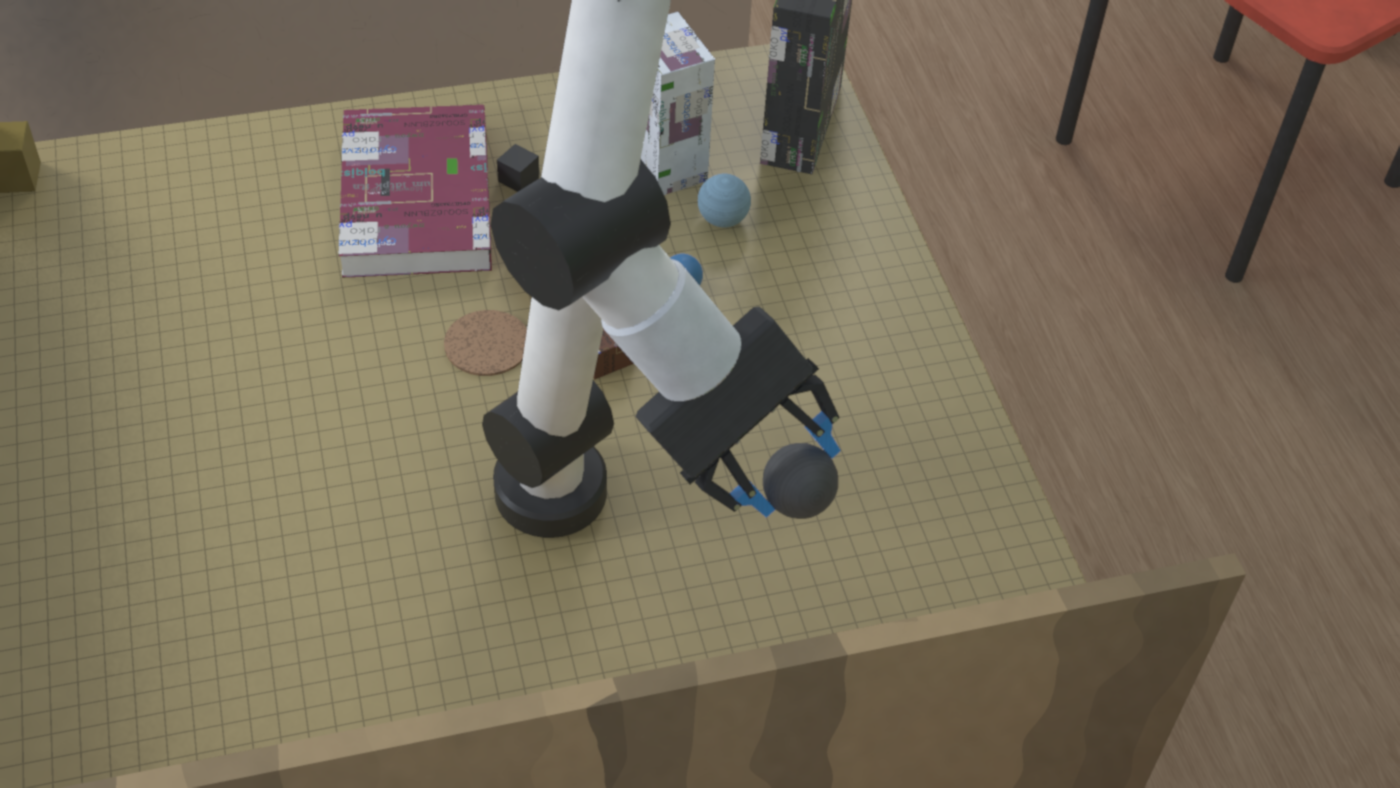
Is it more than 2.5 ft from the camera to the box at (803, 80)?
yes
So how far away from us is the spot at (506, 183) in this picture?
approx. 6.4 ft
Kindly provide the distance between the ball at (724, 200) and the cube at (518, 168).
approx. 0.7 ft
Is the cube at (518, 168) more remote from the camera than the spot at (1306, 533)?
no
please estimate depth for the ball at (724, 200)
approx. 6.2 ft
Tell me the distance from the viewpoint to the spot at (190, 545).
approx. 5.4 ft
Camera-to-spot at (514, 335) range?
approx. 5.9 ft
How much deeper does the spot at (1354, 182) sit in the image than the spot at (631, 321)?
approx. 5.7 ft
